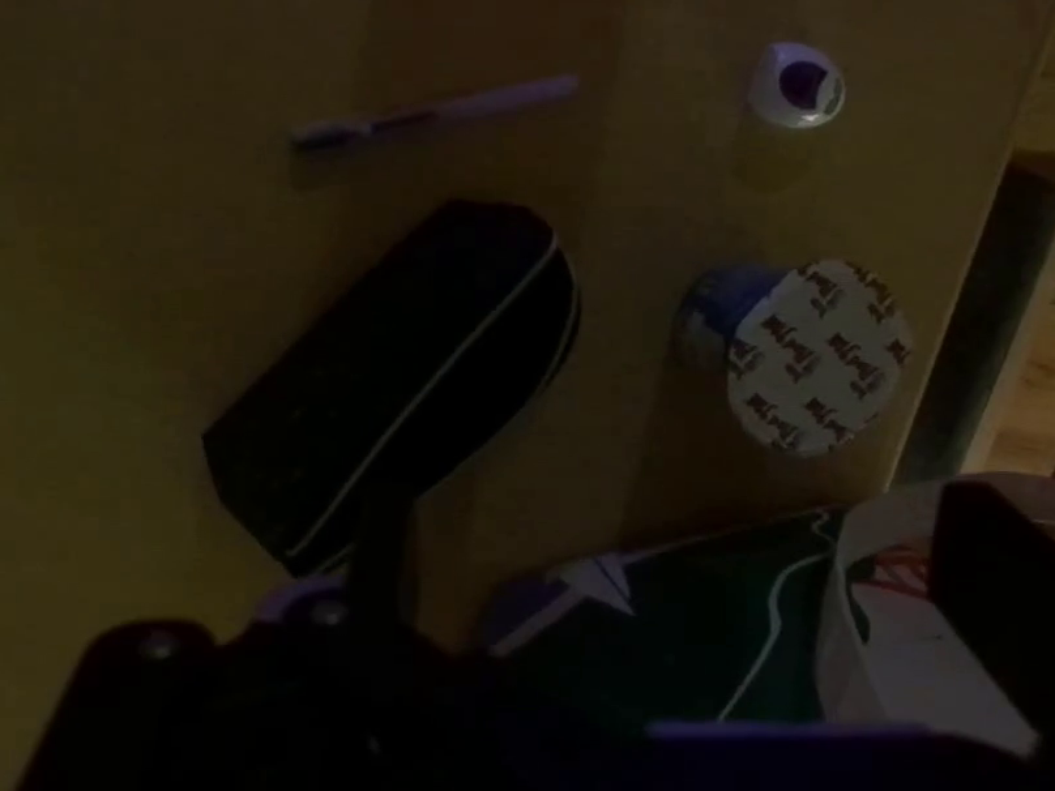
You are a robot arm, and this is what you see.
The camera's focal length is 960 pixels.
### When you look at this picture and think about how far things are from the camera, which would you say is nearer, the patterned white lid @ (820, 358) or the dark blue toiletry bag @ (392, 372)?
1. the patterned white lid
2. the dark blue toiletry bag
2

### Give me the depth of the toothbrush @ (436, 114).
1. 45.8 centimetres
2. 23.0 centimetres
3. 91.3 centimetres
1

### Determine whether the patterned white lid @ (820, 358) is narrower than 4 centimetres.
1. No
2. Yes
1

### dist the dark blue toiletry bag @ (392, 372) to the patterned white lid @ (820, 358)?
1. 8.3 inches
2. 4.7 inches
1

